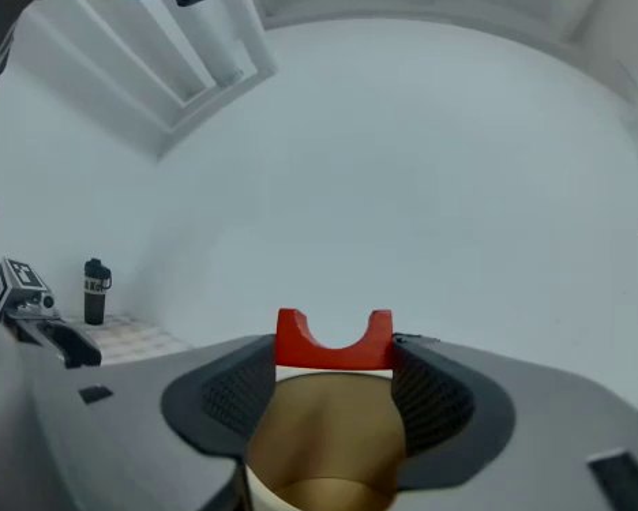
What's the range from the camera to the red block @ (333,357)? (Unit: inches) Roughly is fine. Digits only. 4
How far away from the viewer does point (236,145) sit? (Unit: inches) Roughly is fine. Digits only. 27
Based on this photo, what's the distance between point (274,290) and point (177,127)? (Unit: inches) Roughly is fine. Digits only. 37
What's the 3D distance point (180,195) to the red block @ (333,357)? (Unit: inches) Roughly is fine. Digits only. 34
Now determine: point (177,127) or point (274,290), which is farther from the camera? point (177,127)
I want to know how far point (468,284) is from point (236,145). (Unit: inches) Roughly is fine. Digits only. 35
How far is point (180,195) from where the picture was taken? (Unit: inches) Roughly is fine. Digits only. 28
